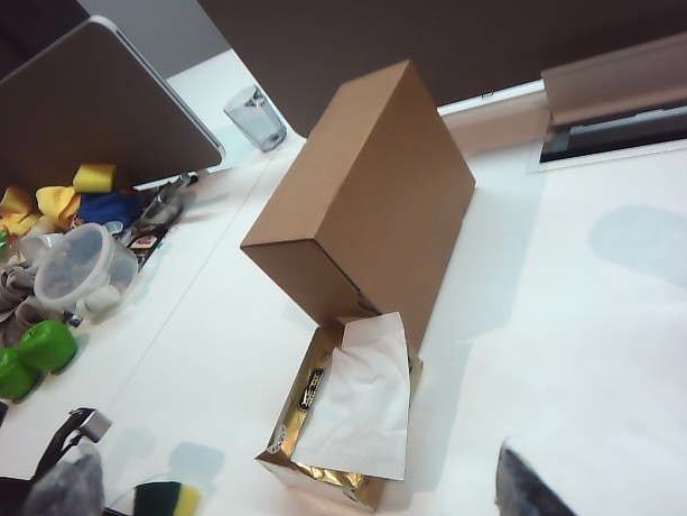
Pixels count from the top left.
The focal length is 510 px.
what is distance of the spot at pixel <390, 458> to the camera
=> Maybe 38.5 cm.
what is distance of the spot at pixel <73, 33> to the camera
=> Maybe 85.7 cm.
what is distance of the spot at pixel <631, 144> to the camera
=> Maybe 52.1 cm.
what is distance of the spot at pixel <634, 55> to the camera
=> Maybe 53.5 cm.
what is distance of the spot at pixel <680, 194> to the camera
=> Maybe 45.1 cm.
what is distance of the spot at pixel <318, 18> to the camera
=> Maybe 66.8 cm.
